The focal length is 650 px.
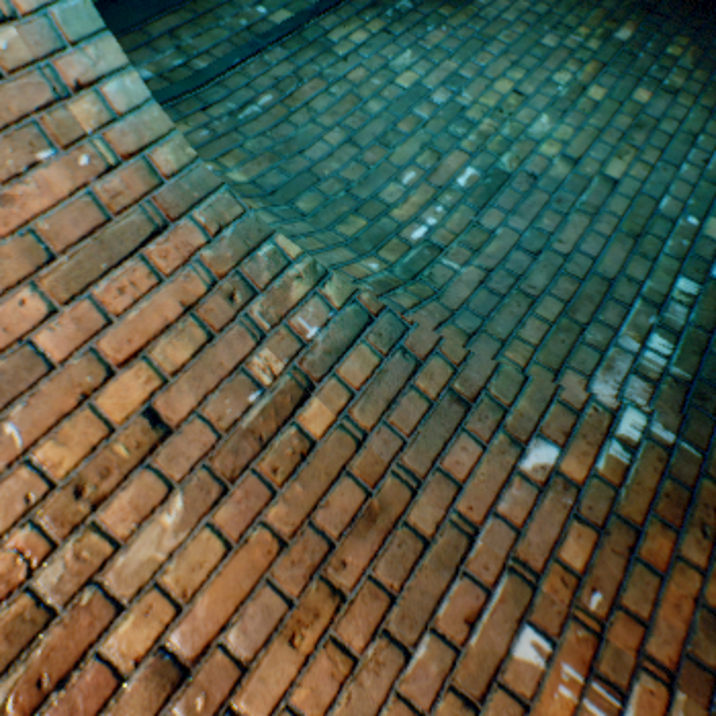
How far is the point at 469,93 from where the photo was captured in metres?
2.92

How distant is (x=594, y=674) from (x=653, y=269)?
1.45m

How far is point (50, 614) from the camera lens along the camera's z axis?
1.36 m

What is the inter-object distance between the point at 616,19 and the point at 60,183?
10.8ft

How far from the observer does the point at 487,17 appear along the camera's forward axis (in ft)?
10.9

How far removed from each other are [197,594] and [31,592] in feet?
1.06

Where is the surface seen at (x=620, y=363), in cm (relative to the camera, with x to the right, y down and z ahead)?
(86, 0, 214)

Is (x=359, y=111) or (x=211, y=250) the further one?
(x=359, y=111)

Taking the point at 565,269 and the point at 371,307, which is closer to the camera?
the point at 371,307

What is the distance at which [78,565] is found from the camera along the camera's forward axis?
1399mm

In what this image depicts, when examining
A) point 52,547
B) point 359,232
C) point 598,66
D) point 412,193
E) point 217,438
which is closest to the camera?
point 52,547

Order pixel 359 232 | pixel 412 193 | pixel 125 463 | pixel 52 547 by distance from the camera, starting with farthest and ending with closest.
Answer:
pixel 412 193, pixel 359 232, pixel 125 463, pixel 52 547

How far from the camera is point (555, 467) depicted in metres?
1.87

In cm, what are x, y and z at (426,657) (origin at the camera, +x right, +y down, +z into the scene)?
(16, 66, 158)

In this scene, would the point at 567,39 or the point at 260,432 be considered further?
the point at 567,39

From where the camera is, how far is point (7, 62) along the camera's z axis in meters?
1.36

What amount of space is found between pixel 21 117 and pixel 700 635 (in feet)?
6.65

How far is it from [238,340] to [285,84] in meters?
1.64

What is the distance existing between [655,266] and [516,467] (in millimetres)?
1116

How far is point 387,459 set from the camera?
175cm

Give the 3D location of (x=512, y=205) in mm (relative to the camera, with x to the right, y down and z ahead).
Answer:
(617, -618, 2539)

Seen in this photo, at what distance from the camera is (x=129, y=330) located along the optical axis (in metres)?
1.53

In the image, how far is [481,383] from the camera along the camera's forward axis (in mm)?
1932
